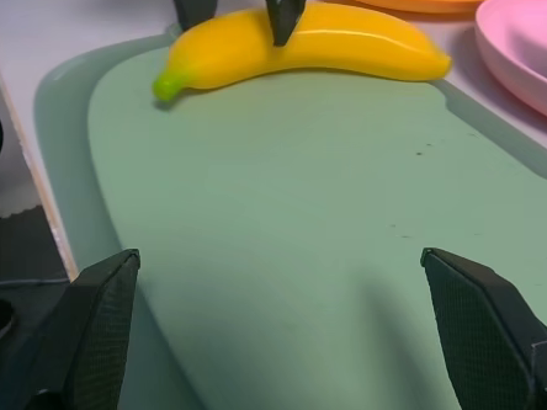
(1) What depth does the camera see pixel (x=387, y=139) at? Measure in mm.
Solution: ~242 millimetres
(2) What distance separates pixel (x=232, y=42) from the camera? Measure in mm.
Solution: ~258 millimetres
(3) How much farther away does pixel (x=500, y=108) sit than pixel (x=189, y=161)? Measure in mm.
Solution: ~63 millimetres
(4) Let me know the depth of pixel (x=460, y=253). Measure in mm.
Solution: ~189 millimetres
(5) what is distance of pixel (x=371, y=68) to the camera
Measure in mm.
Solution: ~281 millimetres
